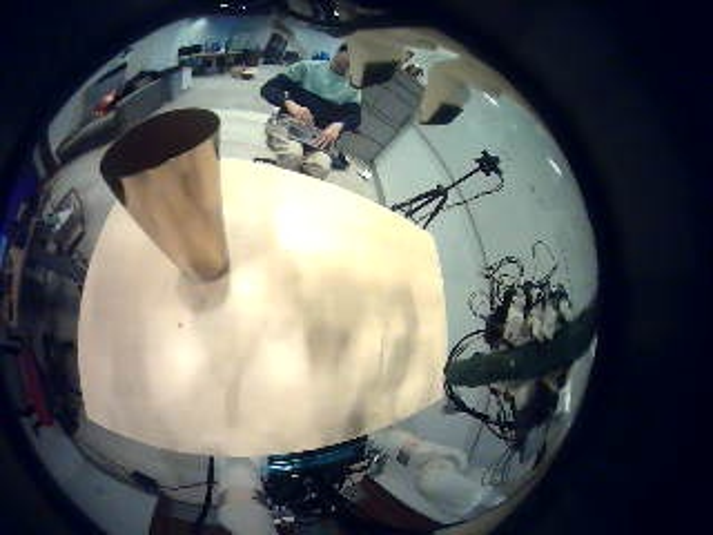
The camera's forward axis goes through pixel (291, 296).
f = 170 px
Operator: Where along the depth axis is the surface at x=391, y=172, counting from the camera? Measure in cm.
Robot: Roughly 137.9 cm.
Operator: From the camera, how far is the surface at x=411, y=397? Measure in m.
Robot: Roughly 0.440 m.
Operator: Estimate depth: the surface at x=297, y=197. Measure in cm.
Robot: Roughly 42.8 cm.
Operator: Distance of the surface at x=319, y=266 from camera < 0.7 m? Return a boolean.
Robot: True
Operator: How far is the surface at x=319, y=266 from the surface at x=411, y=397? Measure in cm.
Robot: Roughly 54.2 cm.
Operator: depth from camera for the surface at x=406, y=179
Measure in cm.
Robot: Roughly 120.3 cm.
